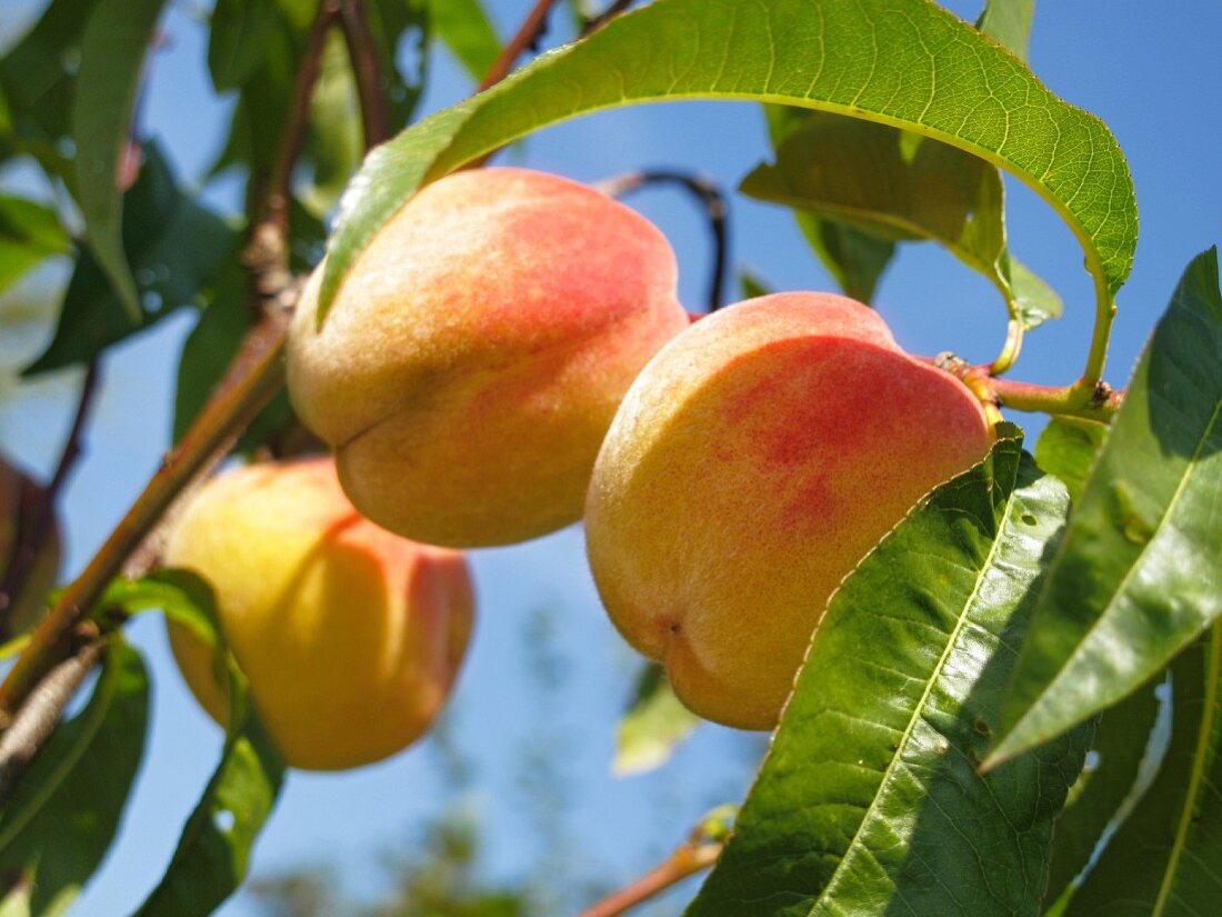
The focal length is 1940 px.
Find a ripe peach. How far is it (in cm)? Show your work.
Pixel: (761, 488)
Edges: (651, 657), (879, 319)
Apparent size = sqrt((879 - 651)**2 + (657 - 319)**2) = 408 px
Actual size ~ 6.4 cm
Depth = focal length * actual size / apparent size = 1940 * 6.4 / 408 = 30.4 cm
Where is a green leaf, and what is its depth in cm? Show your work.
Pixel: (895, 200)
Edges: (779, 147), (1060, 303)
Apparent size = sqrt((1060 - 779)**2 + (303 - 147)**2) = 321 px
Actual size ~ 6.2 cm
Depth = focal length * actual size / apparent size = 1940 * 6.2 / 321 = 37.5 cm
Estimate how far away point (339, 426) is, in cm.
35.0
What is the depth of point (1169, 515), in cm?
25.2
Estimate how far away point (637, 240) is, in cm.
36.1
